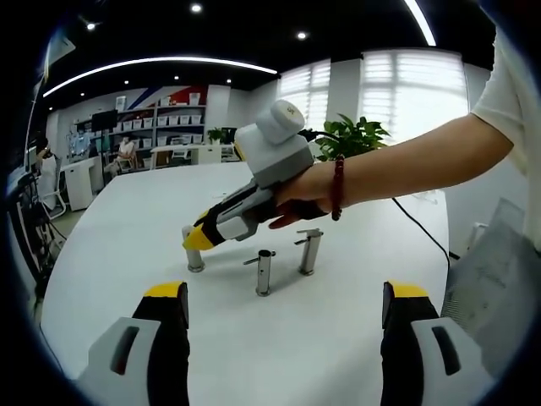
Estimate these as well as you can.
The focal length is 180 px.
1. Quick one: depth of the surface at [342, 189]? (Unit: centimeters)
16.6
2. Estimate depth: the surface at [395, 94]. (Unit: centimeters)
181.9
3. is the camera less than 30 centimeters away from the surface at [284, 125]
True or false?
True.
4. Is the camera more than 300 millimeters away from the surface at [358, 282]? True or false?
False.
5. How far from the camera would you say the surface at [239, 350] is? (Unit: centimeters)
12.5
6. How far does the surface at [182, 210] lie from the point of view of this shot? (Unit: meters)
0.393
